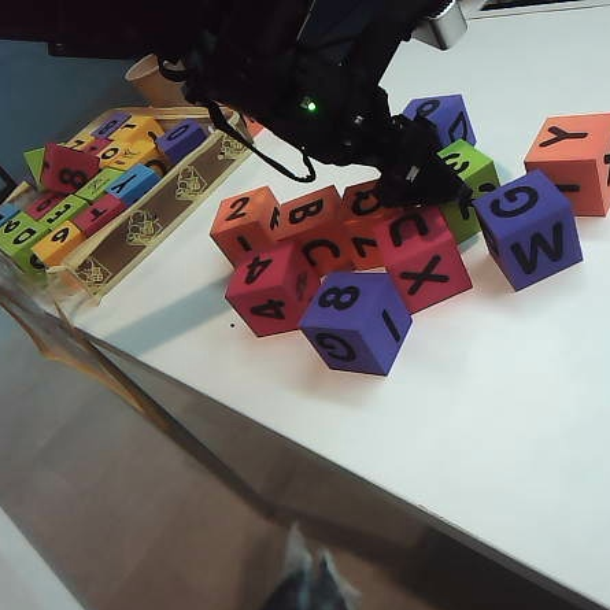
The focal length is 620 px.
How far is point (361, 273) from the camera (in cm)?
42.7
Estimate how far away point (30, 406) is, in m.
2.00
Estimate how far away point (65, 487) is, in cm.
166.5
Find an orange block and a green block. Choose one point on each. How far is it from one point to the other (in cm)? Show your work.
Orange block: pixel (576, 150), depth ~ 42.2 cm
Green block: pixel (469, 163), depth ~ 46.2 cm
Gap in the image plane ~ 6.6 cm
Depth gap = 46.2 - 42.2 = 4.0 cm
Distance = sqrt(gap in the image plane**2 + depth gap**2) = sqrt(6.6**2 + 4.0**2) = 7.7 cm
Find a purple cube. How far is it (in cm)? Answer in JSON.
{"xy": [357, 318], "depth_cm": 39.8}
